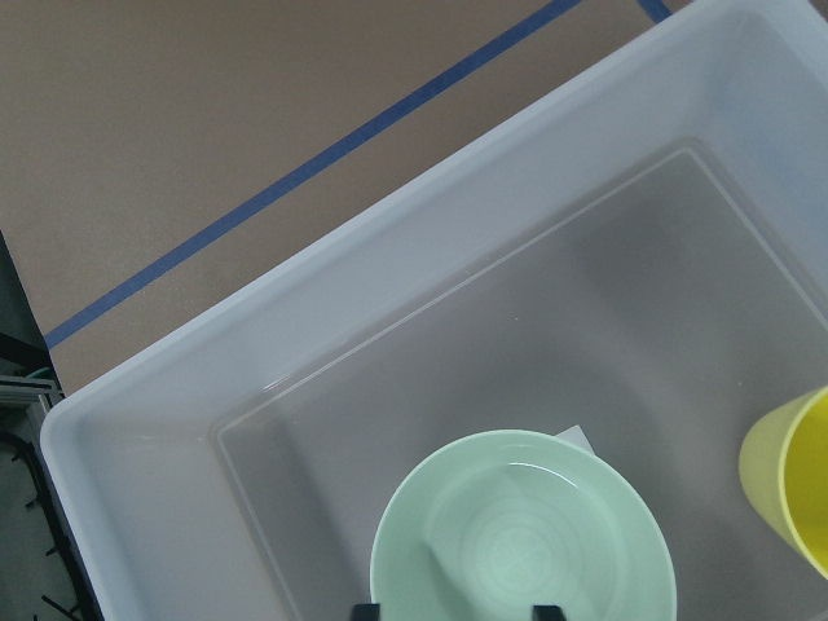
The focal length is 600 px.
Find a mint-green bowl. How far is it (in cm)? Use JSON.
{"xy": [510, 520], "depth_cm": 28.1}
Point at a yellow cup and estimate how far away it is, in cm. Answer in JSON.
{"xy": [783, 458], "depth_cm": 19.2}
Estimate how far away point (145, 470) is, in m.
0.27
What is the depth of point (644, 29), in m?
0.32
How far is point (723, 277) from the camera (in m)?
0.28
